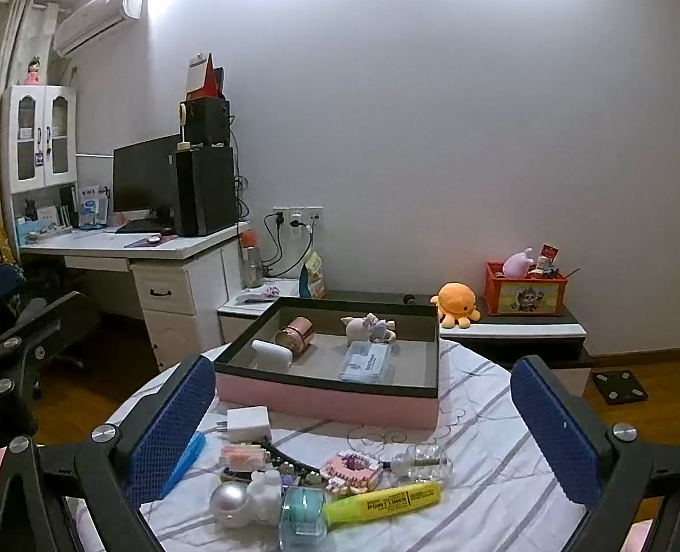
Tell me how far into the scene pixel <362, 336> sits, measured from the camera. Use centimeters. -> Approx. 53.8 cm.
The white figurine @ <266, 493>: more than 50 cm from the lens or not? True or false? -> False.
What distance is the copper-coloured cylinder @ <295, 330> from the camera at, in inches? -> Approx. 20.9 in.
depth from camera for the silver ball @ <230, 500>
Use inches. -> Approx. 9.6 in.
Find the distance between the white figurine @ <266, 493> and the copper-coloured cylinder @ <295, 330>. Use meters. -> Approx. 0.301 m.
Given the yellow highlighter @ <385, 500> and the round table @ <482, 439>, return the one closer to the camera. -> The yellow highlighter.
